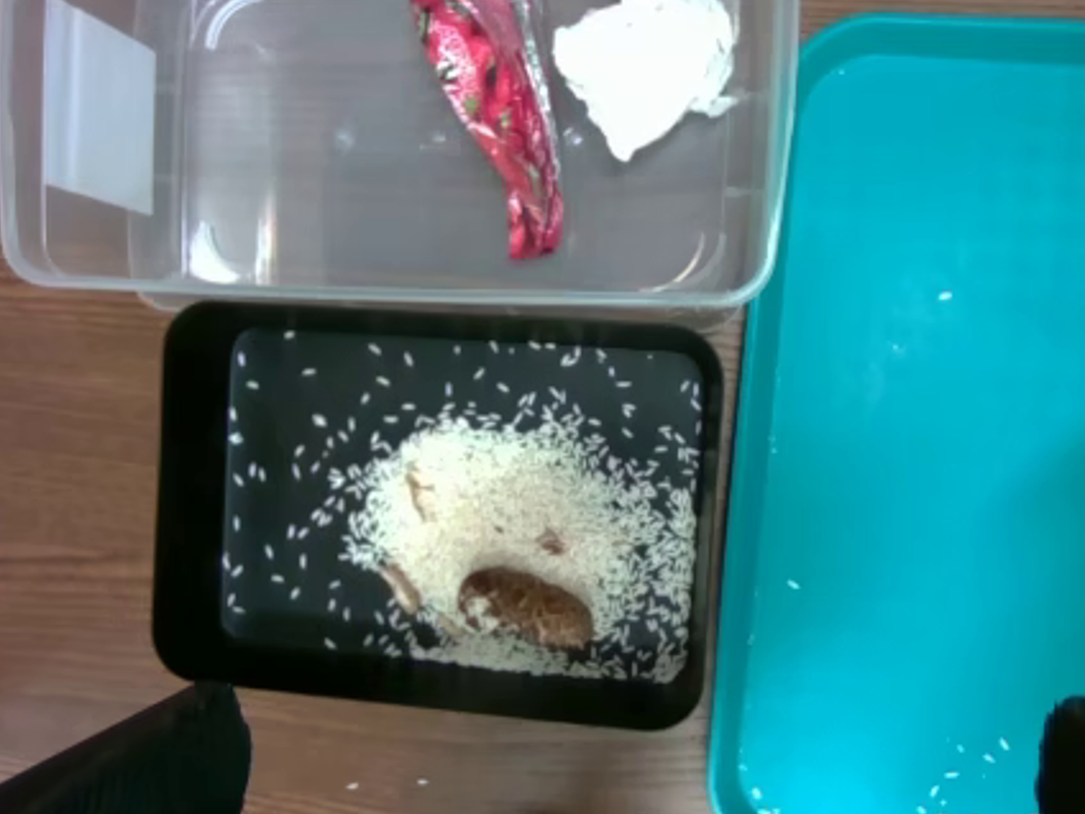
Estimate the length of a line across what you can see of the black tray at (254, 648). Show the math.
True size ~ 26.7 cm
Edge pixels: (160, 495), (709, 531)
Apparent size = sqrt((709 - 160)**2 + (531 - 495)**2) = 550 px
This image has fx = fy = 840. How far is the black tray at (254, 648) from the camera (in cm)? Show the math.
Depth = focal length * true size / apparent size = 840 * 26.7 / 550 = 40.8 cm
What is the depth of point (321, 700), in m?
0.44
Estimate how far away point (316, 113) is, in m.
0.42
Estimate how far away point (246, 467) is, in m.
0.43
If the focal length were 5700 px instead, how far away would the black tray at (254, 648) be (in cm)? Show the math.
Depth = focal length * true size / apparent size = 5700 * 26.7 / 550 = 276.7 cm
